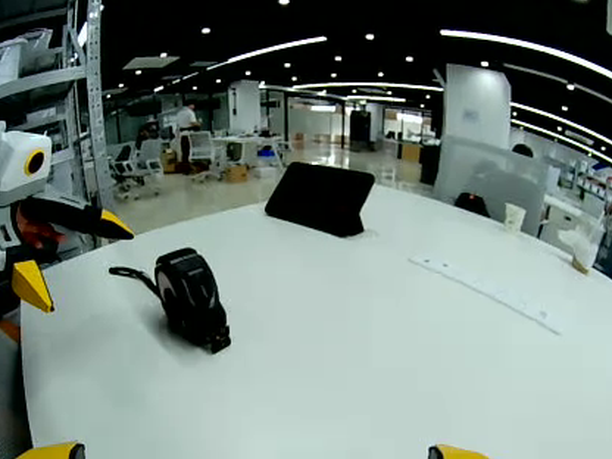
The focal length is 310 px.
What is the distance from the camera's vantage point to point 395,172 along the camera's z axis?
489.2 centimetres

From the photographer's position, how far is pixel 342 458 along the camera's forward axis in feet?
0.59

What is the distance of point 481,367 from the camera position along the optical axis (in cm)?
28.4

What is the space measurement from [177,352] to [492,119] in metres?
5.32

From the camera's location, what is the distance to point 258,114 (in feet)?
17.42

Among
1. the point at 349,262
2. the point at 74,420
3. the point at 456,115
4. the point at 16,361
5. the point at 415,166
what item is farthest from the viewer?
the point at 415,166

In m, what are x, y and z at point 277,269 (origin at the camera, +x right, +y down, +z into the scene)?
(-0.042, 0.059, 0.452)

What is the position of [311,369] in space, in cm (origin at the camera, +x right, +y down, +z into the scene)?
(0.7, 12.9, 26.8)

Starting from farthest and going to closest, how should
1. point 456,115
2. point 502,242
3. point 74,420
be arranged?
point 456,115 → point 502,242 → point 74,420

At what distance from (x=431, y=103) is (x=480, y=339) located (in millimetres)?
5789

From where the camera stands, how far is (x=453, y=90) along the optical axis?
14.138 feet

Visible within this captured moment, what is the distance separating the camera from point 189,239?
55.2 cm

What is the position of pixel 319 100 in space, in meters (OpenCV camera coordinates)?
(0.321, -2.390, 5.426)

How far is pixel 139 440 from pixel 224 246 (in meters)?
0.38

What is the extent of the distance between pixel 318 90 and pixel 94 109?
17.162 feet

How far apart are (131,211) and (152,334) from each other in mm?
2952

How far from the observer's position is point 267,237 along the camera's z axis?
0.57 metres

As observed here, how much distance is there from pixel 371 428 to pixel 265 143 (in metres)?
4.39

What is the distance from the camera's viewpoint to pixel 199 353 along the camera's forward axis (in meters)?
0.27

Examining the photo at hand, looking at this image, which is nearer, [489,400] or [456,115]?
[489,400]

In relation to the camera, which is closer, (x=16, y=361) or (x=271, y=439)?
(x=271, y=439)

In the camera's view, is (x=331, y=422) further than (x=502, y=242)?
No

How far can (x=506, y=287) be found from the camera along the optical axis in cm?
47.4
